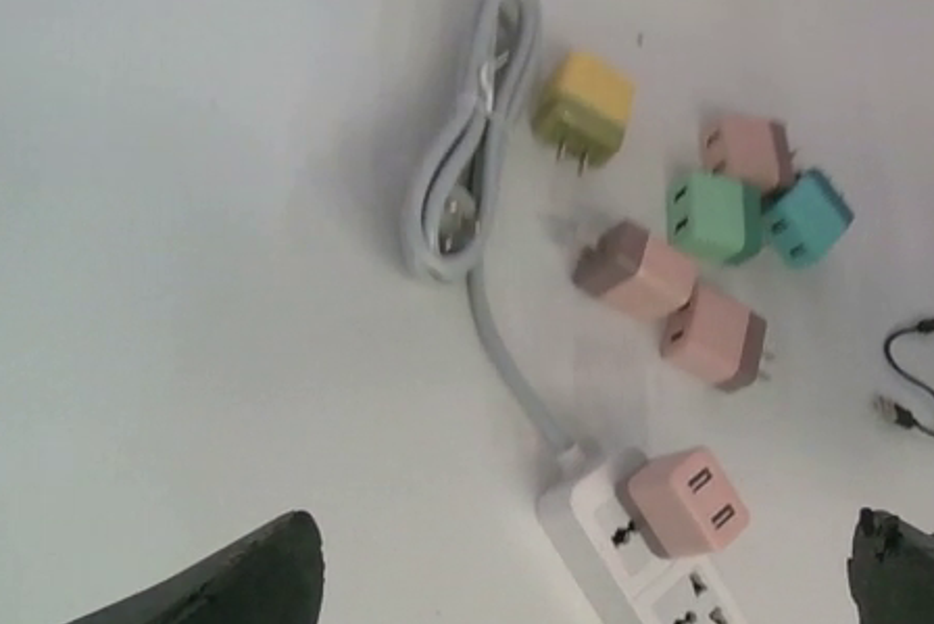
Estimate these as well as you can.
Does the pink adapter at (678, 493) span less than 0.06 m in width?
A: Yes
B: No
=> A: Yes
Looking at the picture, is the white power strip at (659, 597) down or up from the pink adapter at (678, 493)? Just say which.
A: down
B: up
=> A: down
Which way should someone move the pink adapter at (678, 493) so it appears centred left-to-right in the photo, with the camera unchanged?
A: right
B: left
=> B: left
